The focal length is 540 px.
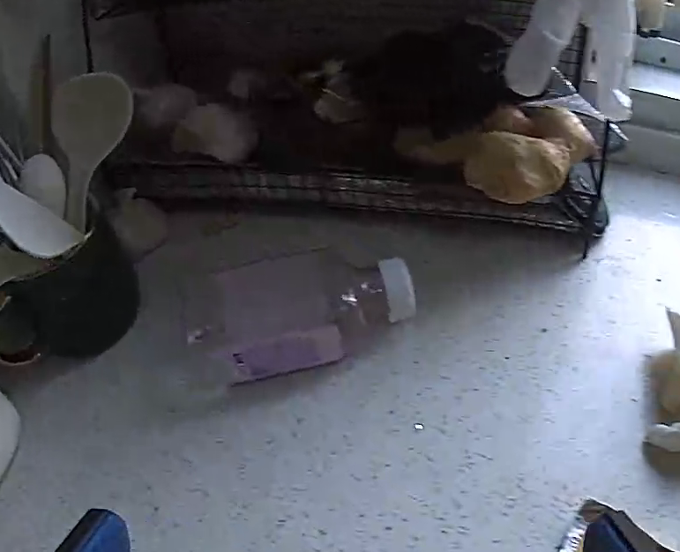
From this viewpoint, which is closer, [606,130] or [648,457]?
[648,457]

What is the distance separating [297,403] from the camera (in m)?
0.303

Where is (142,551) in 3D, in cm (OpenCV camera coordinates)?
(-10.7, 14.3, 24.6)

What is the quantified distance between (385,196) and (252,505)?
227mm

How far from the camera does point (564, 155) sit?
316 millimetres

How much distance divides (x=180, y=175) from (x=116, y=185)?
0.188ft

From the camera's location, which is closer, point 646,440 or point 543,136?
point 646,440

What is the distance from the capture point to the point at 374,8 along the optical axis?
15.13 inches

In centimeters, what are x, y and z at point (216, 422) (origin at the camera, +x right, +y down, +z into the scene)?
(-7.2, 8.4, 29.8)

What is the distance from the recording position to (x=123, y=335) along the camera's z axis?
1.167ft

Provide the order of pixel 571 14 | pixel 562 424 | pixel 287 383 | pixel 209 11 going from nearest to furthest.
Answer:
pixel 571 14
pixel 562 424
pixel 287 383
pixel 209 11

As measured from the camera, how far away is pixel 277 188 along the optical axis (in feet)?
1.297

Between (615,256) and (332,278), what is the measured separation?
0.709ft

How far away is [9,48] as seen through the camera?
0.982 feet

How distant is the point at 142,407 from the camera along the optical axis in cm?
31.1

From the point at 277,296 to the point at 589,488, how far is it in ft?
0.672

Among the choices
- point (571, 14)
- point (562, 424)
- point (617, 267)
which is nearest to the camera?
point (571, 14)

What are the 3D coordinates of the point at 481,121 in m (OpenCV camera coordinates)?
(0.093, -0.105, 0.342)

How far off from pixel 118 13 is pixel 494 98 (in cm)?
28.4

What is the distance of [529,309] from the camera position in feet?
1.110

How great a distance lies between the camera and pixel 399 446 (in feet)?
0.910

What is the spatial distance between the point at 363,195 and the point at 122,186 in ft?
0.630
